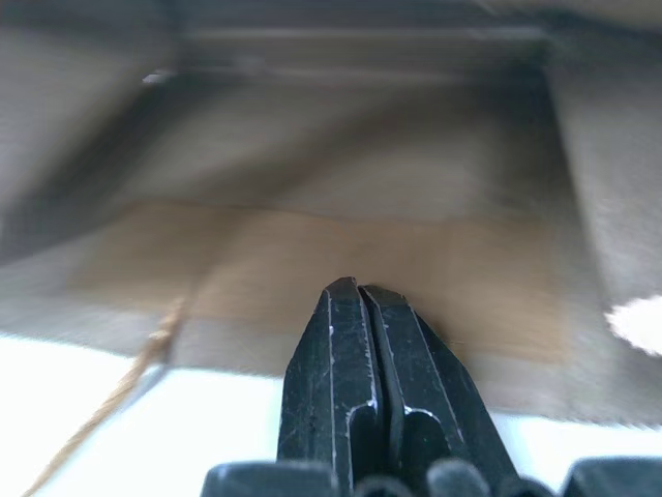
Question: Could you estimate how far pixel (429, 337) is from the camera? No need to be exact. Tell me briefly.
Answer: From the lens, pixel (429, 337) is about 7 centimetres away.

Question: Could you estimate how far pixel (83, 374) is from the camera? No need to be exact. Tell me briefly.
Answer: From the lens, pixel (83, 374) is about 10 centimetres away.

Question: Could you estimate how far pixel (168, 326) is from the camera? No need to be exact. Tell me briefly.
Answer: From the lens, pixel (168, 326) is about 10 centimetres away.

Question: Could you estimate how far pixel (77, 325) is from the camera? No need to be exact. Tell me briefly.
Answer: From the lens, pixel (77, 325) is about 11 centimetres away.

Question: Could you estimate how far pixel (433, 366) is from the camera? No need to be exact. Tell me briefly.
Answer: From the lens, pixel (433, 366) is about 7 centimetres away.

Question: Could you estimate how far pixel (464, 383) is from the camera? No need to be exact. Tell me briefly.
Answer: From the lens, pixel (464, 383) is about 6 centimetres away.

